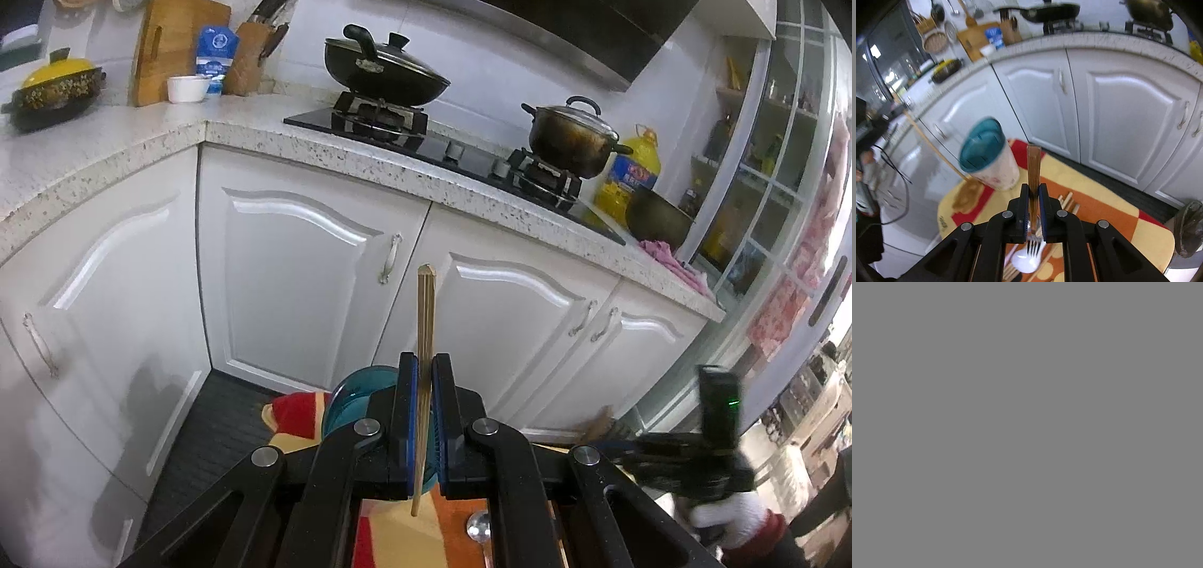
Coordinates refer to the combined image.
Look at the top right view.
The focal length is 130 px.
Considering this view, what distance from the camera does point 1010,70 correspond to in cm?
55.2

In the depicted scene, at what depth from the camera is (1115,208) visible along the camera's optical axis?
210mm

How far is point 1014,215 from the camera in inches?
3.08

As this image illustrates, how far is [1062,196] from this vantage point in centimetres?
26.7

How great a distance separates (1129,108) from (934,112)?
78.2 cm

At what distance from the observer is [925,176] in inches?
21.63

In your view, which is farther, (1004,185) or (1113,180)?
(1113,180)

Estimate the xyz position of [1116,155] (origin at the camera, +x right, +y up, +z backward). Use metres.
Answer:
(0.397, -0.006, -0.528)

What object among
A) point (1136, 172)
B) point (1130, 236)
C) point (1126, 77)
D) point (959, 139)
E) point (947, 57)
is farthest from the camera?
point (947, 57)

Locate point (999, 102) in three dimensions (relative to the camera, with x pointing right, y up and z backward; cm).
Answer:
(-18.3, 31.0, -74.6)

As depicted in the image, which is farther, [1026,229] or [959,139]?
[959,139]

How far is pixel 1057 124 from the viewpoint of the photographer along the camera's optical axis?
2.182 ft

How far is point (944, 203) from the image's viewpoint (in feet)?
1.169

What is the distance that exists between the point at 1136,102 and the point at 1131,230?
355mm

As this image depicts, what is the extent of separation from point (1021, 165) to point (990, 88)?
0.537 metres

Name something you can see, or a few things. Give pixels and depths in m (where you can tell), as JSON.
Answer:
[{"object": "checked cloth", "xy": [1105, 208], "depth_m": 0.219}, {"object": "white spoon", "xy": [1025, 262], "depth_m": 0.192}, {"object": "fork", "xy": [1033, 164], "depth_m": 0.100}, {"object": "cup", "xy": [990, 156]}]

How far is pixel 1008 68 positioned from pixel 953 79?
26.7cm

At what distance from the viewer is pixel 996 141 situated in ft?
1.009
